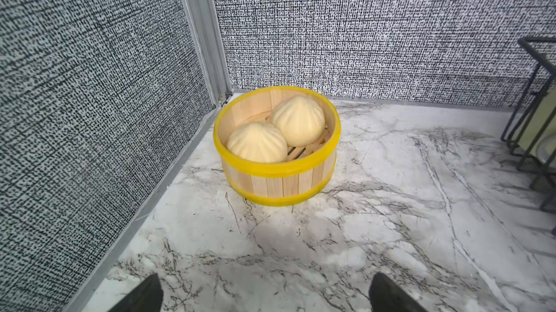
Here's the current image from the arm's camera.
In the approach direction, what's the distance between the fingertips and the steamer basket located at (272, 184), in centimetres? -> about 13.4 centimetres
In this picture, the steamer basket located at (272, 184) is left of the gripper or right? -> right
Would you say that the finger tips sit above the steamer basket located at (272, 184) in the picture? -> no
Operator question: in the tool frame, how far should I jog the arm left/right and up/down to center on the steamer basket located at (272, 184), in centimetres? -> 1.2 centimetres right; 3.3 centimetres down
